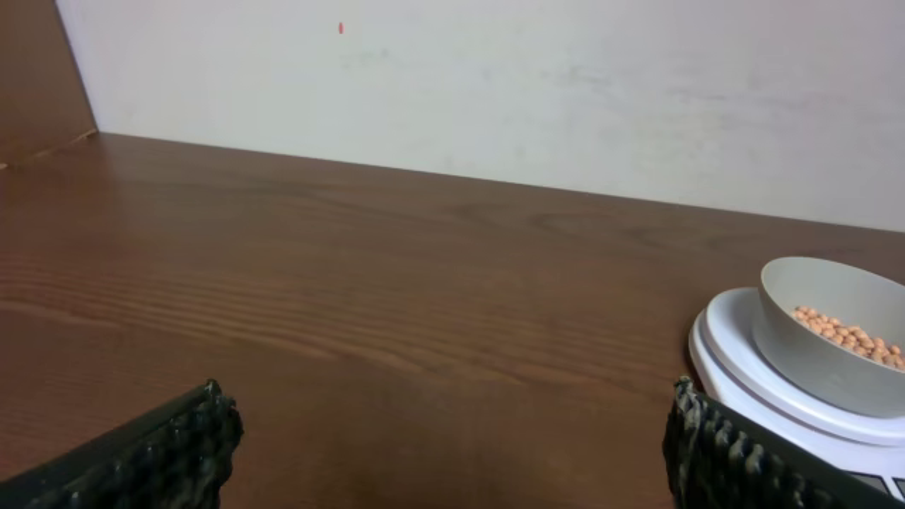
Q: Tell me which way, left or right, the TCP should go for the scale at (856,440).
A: Right
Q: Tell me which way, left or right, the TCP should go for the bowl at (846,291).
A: Right
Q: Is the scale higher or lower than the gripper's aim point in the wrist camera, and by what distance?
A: Down by 0.146 metres
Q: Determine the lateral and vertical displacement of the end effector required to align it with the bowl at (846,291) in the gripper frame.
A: Right by 0.285 metres, down by 0.098 metres
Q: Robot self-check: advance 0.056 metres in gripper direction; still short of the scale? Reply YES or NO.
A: YES
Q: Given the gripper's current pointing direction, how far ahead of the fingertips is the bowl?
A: 0.215 metres
